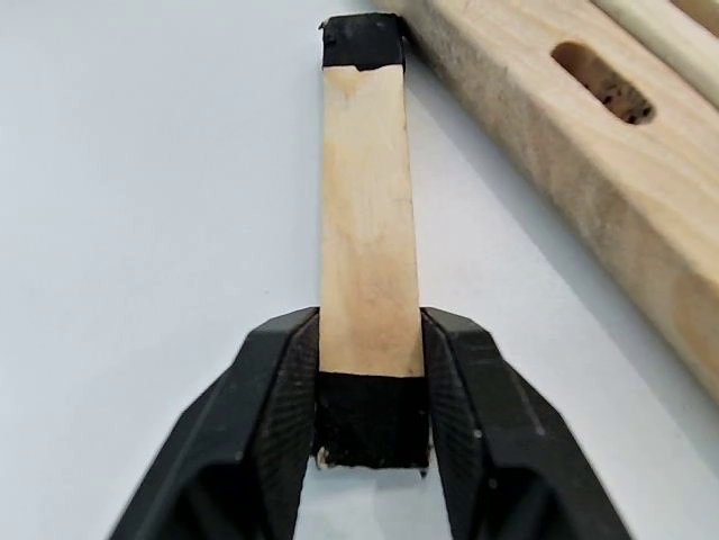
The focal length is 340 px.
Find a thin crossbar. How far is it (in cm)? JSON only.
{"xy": [365, 201], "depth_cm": 10.0}
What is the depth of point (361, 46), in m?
0.12
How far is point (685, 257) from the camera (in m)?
0.07
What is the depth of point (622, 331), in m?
0.10
